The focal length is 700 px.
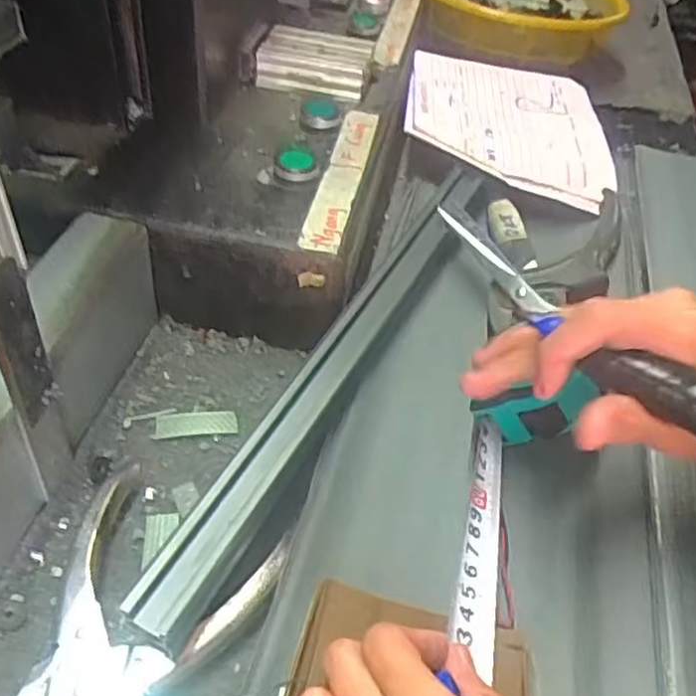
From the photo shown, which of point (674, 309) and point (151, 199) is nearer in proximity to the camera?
point (674, 309)

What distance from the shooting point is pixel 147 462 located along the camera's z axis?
37.2 centimetres

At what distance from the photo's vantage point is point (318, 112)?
0.470 m

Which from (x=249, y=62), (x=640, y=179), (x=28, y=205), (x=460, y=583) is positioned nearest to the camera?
(x=460, y=583)

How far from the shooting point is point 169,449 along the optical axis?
1.242ft

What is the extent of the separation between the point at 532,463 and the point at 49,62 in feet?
1.215

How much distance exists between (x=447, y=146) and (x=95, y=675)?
40.8cm

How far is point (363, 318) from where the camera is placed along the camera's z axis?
0.401 meters

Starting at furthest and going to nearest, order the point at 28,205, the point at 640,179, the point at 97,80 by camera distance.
the point at 640,179 > the point at 97,80 > the point at 28,205

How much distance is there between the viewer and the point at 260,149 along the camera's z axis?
44.8 centimetres

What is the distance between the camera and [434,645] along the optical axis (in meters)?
0.265

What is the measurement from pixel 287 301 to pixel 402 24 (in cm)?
34.1

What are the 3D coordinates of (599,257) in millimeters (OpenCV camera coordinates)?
(164, -59, 454)

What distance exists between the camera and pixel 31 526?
331 millimetres

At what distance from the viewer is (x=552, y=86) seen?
0.625 metres

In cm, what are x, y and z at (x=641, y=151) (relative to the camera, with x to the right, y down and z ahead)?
(26.6, -17.8, 63.0)

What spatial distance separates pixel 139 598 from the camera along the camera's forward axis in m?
0.274

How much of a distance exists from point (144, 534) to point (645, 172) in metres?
0.542

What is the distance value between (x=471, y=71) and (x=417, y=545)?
43.6 cm

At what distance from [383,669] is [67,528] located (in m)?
0.183

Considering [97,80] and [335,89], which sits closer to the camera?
[97,80]

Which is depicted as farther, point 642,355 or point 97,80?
point 97,80

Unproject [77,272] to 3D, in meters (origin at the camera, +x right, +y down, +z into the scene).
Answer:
(-0.138, -0.038, 0.354)
